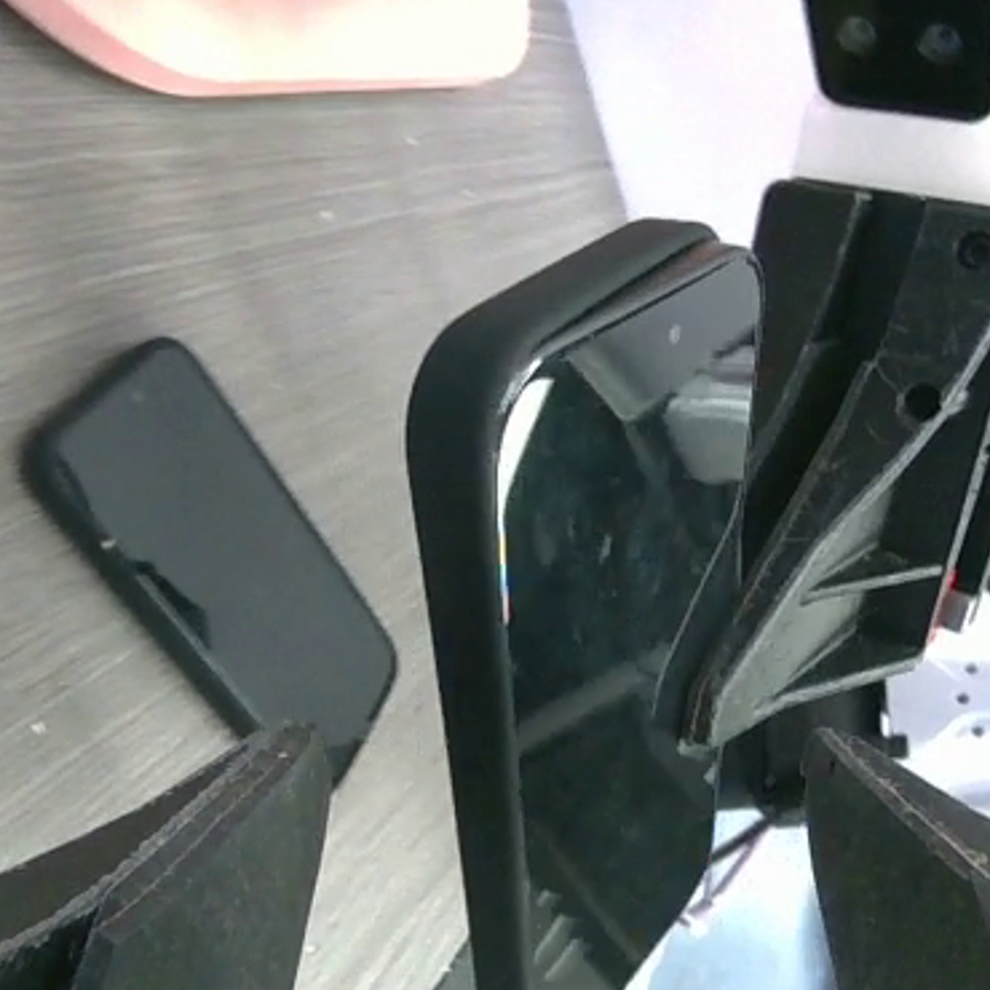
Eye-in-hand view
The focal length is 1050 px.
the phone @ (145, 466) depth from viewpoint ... 31.0 centimeters
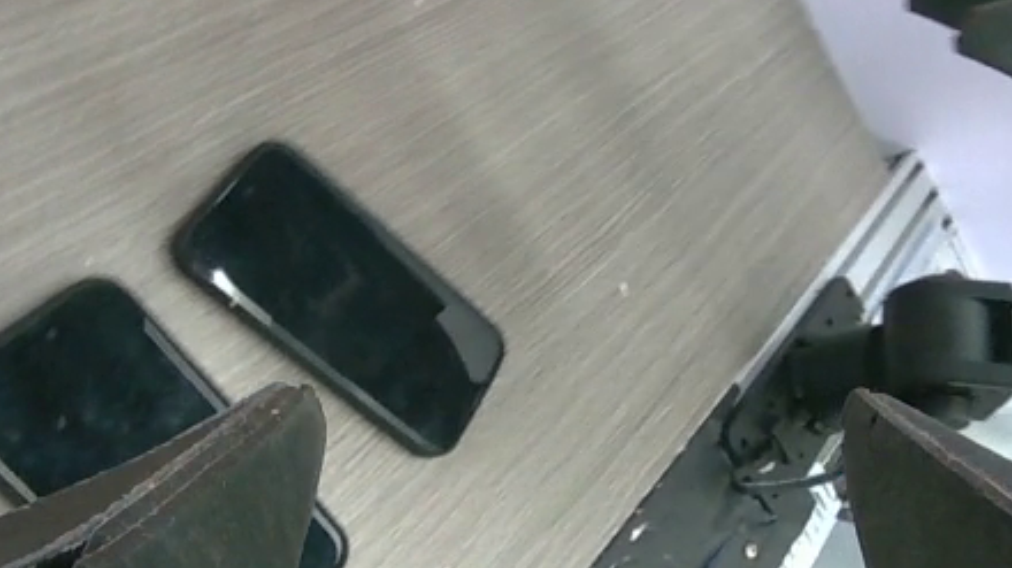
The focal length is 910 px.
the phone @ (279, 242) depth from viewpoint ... 37.8 centimeters
